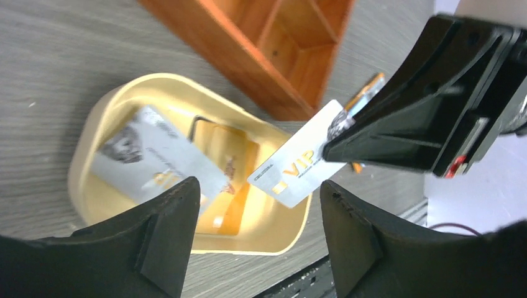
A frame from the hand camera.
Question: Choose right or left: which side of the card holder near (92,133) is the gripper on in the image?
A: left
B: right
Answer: B

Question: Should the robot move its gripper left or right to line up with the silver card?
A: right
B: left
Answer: B

